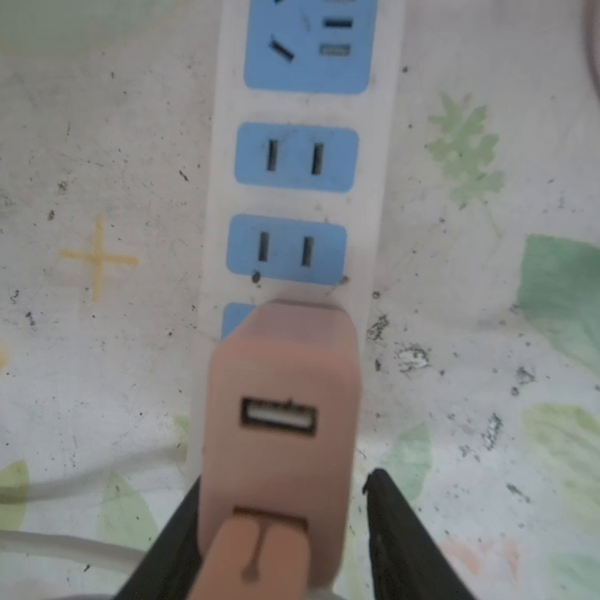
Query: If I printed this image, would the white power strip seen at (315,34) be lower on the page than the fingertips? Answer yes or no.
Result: no
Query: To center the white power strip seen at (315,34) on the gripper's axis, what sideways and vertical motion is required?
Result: 0.007 m to the right, 0.103 m up
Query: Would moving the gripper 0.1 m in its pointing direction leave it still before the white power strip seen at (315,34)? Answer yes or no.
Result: no
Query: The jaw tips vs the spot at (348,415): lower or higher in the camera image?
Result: lower
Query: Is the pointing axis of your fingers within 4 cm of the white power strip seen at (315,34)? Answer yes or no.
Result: no
